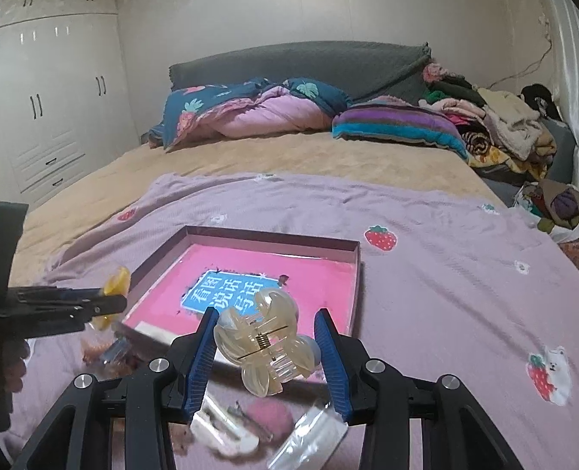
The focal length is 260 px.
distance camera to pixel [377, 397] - 6.3cm
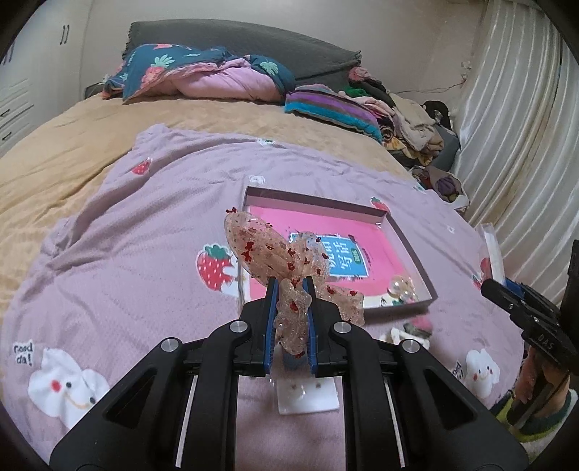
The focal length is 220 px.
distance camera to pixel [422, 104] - 174.1cm
